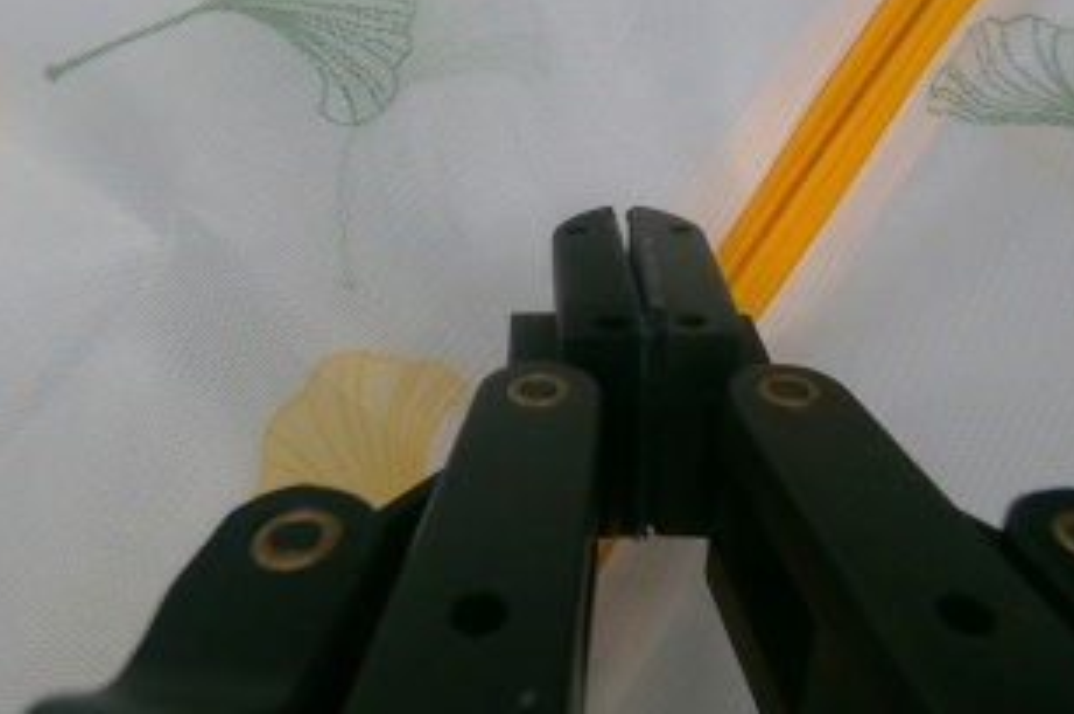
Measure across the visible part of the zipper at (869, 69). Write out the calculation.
Real span ≈ 1.2 cm
Edge pixels: (846, 53), (907, 95)
Apparent span = √((907 − 846)² + (95 − 53)²) = 74 px
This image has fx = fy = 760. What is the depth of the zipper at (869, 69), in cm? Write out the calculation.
Distance = focal length × real span / apparent span = 760 × 1.2 / 74 = 12.3 cm
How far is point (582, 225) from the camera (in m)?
0.099
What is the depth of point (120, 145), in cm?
11.9
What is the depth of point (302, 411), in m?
0.108
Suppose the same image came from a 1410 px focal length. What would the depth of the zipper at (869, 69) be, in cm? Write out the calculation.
Distance = focal length × real span / apparent span = 1410 × 1.2 / 74 = 22.9 cm
